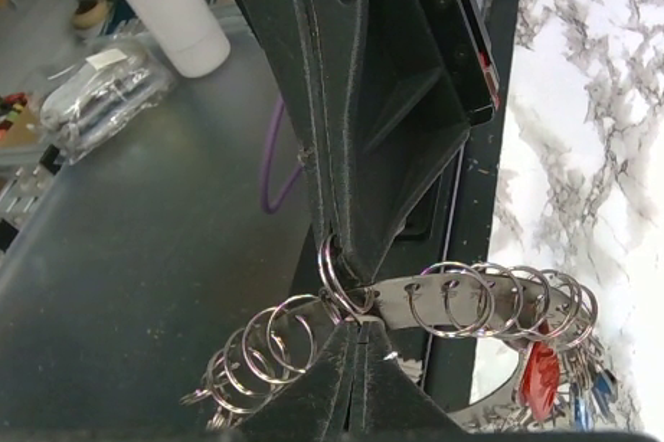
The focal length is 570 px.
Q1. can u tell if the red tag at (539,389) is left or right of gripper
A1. For the red tag at (539,389), it's right.

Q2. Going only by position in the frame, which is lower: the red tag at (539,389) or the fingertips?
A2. The red tag at (539,389) is lower in the frame.

